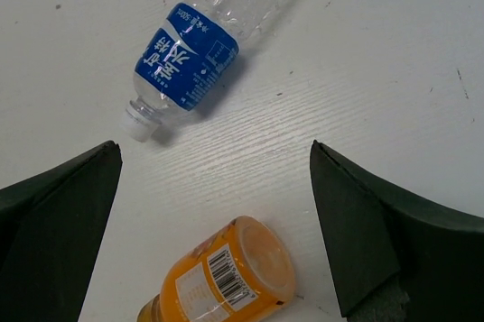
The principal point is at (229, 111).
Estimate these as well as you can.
Along the camera's axes (x right, y up, z backward), how many m is the orange bottle from the gripper's fingertips in x, in y, and in z? Make each value positive if it lies on that axis's positive side of the fingertips.
Answer: (0.010, -0.084, -0.064)
